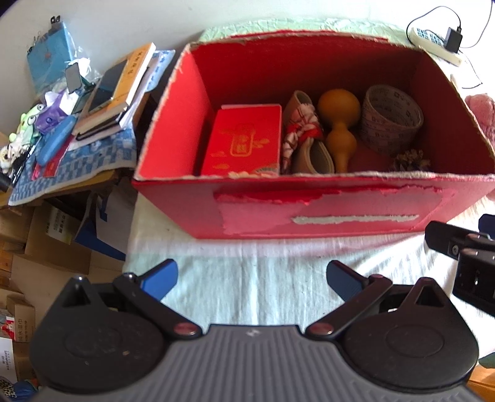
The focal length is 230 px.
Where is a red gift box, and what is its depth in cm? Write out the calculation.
Pixel: (244, 142)
Opposite edges: (208, 140), (281, 140)
Size in the image = 281 - 208 = 73 px
Physical size ≈ 8.0 cm
Distance = focal length · physical size / size in the image = 230 · 8.0 / 73 = 25.2 cm
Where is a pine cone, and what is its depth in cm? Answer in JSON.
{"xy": [410, 160], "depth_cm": 21.0}
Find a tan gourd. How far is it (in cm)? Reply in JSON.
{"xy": [339, 130], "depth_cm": 24.5}
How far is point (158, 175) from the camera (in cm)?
16.6
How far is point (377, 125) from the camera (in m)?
0.229
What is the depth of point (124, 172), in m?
0.357
